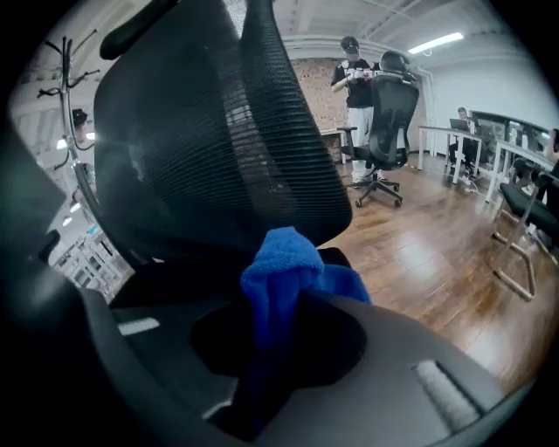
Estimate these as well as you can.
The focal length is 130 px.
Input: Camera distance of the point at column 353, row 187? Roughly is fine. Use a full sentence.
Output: Measured from the camera, the point at column 353, row 187 is 1.42 metres away.
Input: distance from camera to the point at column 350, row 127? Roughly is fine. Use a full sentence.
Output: The image puts the point at column 350, row 127 at a depth of 0.83 metres.
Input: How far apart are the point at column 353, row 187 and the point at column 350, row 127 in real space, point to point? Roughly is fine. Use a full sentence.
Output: The segment joining the point at column 353, row 187 and the point at column 350, row 127 has a length of 0.75 metres.
